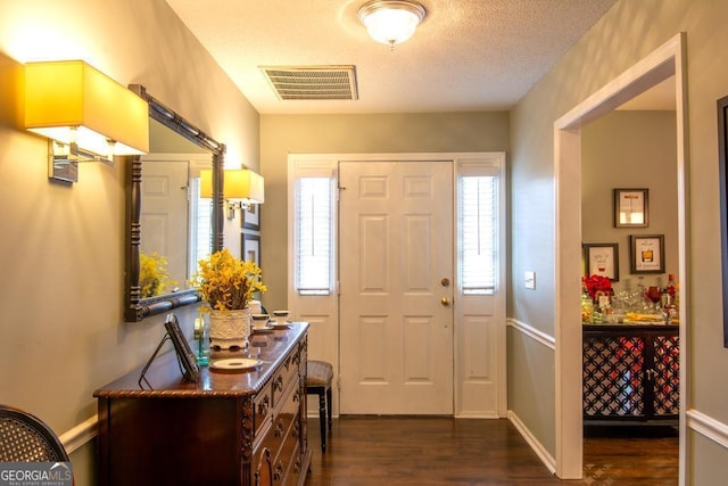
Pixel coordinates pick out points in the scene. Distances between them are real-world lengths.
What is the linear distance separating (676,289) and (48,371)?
4.07m

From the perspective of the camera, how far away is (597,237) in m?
4.09

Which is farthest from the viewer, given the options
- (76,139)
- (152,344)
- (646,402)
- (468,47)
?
(646,402)

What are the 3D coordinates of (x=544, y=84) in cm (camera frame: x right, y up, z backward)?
(118, 103, -326)

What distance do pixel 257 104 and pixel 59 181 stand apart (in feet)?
8.25

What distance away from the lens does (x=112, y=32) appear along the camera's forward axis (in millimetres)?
1771

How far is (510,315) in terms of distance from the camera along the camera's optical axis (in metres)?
4.04

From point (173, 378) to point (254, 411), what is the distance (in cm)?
33

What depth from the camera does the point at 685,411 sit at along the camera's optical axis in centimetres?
172

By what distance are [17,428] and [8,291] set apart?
0.39 metres

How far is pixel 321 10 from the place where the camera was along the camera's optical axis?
2.33 m

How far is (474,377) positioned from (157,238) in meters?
2.91

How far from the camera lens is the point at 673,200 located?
13.5 feet

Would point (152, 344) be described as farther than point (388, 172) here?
No

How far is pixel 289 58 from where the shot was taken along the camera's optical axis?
9.57ft

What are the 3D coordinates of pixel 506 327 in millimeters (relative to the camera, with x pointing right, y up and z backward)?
(1158, -683, -4051)

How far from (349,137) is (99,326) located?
9.14 ft

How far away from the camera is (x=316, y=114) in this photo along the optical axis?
13.5ft

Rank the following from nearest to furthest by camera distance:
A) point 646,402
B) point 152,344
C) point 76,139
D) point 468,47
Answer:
point 76,139, point 152,344, point 468,47, point 646,402

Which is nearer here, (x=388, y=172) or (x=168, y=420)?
(x=168, y=420)

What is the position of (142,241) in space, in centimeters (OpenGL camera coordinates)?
(-86, 0, -193)

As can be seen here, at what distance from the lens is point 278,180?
4.13 m

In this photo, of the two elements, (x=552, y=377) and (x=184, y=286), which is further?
(x=552, y=377)
